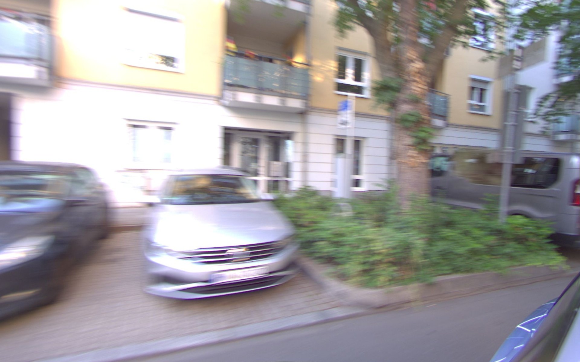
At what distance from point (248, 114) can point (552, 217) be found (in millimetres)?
7804

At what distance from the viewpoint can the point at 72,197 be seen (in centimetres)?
390

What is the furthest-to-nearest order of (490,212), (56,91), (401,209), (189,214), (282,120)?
(282,120) > (56,91) > (490,212) > (401,209) > (189,214)

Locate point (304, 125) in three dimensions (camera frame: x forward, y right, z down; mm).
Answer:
(10312, 629, -1734)

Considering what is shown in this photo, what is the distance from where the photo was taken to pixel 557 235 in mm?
5372

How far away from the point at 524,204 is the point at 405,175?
320 cm

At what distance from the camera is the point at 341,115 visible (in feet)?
26.9

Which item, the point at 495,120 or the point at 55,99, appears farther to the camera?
the point at 495,120

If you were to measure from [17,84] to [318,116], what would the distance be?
8317 millimetres

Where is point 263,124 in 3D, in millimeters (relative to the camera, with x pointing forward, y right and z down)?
(9793, -725, -1663)

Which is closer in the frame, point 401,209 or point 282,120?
point 401,209

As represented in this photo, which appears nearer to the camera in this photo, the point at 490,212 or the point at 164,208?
the point at 164,208

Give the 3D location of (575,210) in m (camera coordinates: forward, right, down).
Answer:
(5.18, 5.00, 0.55)

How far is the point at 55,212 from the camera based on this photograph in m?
3.43

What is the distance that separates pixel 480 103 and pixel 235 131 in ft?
37.2

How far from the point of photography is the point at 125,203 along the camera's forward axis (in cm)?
805

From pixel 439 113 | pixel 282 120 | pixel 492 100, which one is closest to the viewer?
pixel 282 120

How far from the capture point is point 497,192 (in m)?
6.33

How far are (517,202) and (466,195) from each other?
3.77ft

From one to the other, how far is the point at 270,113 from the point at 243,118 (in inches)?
37.7

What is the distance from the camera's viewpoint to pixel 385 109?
4.75 m

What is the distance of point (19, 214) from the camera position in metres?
3.23

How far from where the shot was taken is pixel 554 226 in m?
5.36
